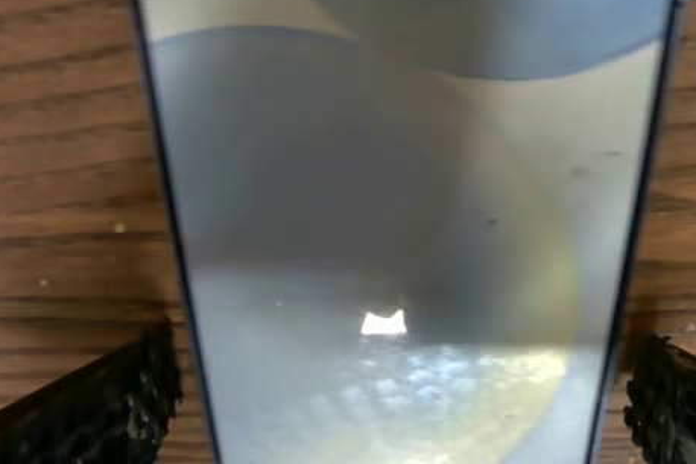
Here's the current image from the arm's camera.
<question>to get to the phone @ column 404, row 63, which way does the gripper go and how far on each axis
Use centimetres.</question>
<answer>0.0 right, 5.6 up and 0.7 forward</answer>
